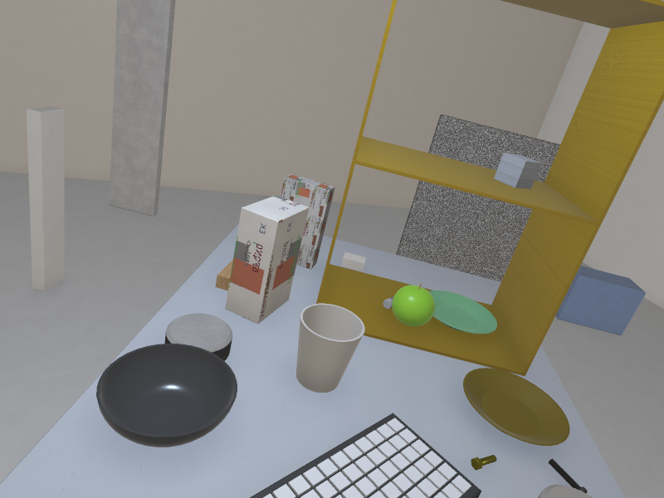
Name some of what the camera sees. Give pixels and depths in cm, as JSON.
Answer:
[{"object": "plate", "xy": [462, 313], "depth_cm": 87.5}, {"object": "bolt", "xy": [566, 476], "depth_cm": 55.1}, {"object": "can", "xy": [201, 333], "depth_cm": 59.4}]

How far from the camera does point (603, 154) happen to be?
666mm

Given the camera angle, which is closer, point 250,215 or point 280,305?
point 250,215

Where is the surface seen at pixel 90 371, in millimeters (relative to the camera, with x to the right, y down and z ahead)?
(-785, 399, 1485)

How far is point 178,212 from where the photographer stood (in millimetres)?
2808

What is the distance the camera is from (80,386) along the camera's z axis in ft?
4.659

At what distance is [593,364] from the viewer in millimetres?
2286

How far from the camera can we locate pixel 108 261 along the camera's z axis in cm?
211.9

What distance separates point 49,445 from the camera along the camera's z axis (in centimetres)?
44.1

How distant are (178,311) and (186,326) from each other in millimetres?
94

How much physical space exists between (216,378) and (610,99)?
0.688 metres

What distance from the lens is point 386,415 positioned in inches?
23.08

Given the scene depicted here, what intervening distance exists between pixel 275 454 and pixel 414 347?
0.323m

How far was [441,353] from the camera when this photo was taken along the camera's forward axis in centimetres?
74.2

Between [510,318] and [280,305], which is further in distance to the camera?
[510,318]

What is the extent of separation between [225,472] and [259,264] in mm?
291

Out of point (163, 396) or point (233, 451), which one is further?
point (163, 396)

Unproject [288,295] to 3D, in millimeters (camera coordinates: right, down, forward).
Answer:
(-74, 79, 778)
